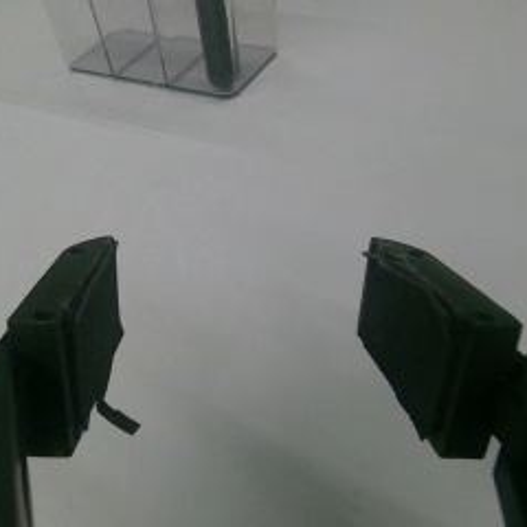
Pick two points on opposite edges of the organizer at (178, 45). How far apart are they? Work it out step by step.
True size: about 13.1 cm
Edge pixels: (62, 48), (275, 48)
Apparent size = 275 - 62 = 213 px
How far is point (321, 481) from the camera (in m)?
0.128
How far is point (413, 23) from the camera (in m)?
0.285
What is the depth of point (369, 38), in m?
0.281
